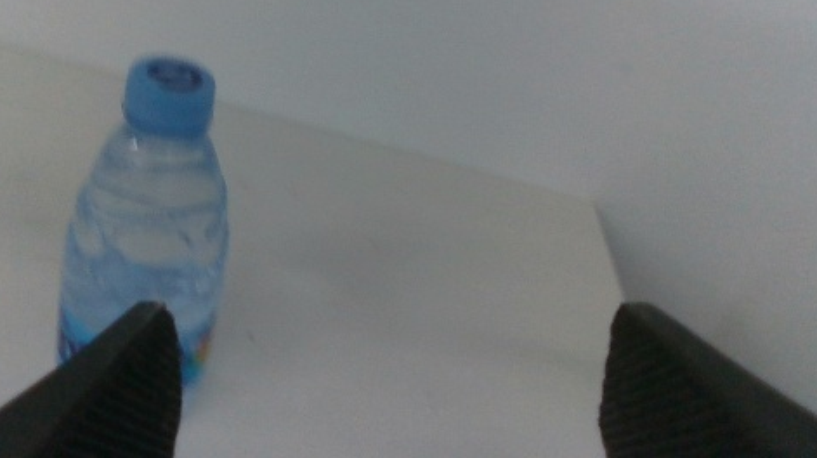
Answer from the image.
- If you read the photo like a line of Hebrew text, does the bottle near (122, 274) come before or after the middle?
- After
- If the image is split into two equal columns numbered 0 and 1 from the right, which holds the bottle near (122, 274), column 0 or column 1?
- Column 1
